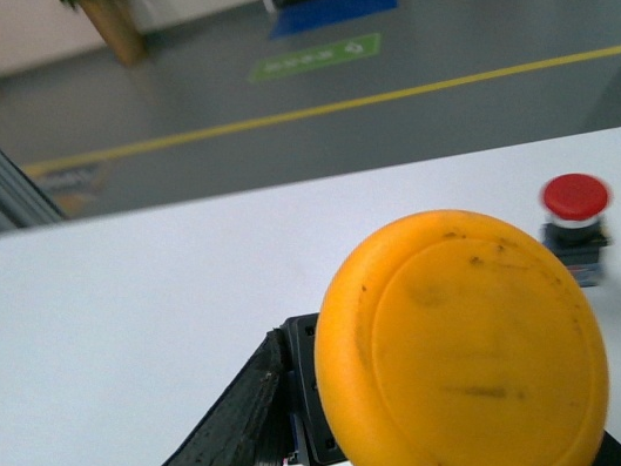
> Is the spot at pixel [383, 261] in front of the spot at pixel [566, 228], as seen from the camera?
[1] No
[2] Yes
2
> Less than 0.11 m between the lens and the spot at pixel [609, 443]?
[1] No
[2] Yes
2
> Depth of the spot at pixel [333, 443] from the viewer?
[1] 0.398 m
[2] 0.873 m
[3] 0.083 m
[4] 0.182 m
3
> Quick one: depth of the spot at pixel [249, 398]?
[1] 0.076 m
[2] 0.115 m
1
